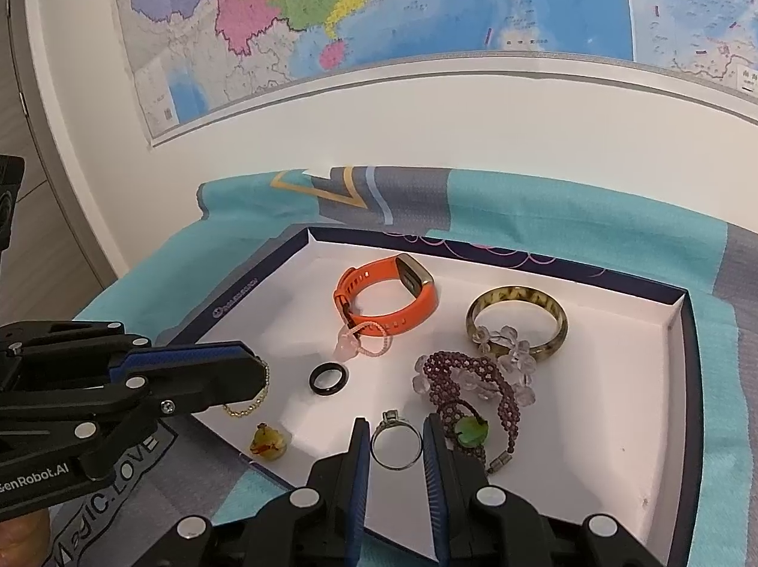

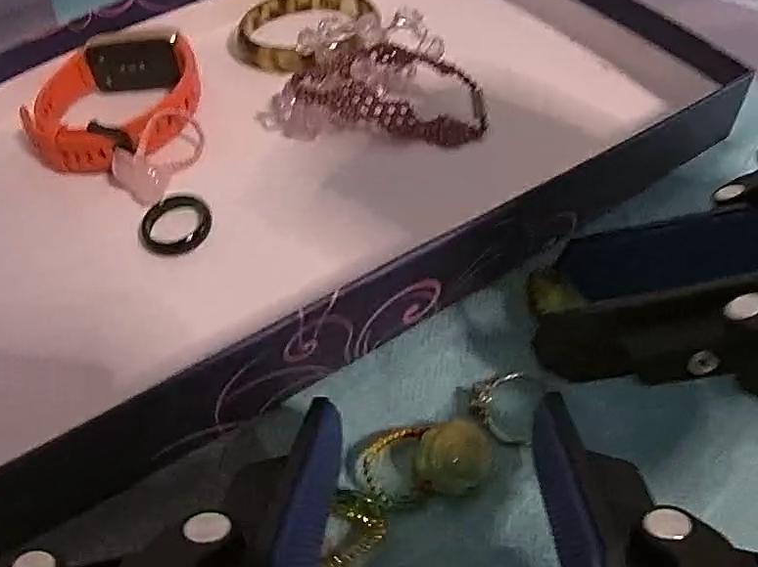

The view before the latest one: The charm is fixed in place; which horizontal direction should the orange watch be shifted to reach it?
left
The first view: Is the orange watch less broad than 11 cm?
yes
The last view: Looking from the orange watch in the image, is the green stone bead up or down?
down
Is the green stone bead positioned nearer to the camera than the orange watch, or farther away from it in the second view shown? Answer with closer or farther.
closer
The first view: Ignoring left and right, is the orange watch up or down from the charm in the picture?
up
